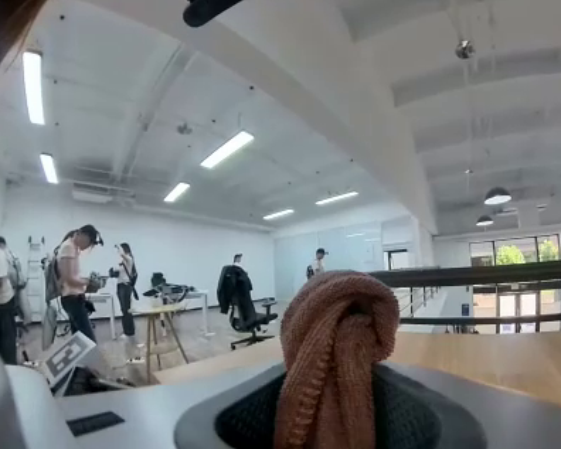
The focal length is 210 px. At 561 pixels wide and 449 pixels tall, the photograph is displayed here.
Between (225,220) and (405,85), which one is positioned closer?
(405,85)

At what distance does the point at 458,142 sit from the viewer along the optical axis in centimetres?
330.3

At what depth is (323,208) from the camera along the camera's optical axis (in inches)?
260.34

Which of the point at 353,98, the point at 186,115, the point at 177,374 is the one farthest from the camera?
the point at 186,115

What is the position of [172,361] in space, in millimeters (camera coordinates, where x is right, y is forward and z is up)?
(-1569, 2547, -1788)

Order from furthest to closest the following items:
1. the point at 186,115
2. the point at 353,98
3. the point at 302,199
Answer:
the point at 302,199
the point at 186,115
the point at 353,98

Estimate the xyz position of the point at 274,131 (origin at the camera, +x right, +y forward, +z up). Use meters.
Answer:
(-0.160, 3.997, 1.748)

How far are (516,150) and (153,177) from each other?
862.3 cm

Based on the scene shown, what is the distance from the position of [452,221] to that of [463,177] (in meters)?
1.577

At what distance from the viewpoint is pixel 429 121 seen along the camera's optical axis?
307.0cm

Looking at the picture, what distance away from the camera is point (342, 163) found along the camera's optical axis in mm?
4977

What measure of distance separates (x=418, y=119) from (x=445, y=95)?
0.672 meters

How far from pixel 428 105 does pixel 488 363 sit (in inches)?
150.39

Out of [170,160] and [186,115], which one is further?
[170,160]

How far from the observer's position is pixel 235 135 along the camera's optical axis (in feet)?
9.724

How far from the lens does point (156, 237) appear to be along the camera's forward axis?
6.254m

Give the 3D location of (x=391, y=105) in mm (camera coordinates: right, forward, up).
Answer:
(1634, 2909, 1935)

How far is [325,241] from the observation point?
6381 mm

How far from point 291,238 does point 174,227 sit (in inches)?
144.58

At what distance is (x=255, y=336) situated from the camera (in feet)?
9.796

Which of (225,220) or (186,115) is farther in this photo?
(225,220)

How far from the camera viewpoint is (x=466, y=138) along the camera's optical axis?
312.0 cm

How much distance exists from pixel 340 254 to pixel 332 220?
109.4cm
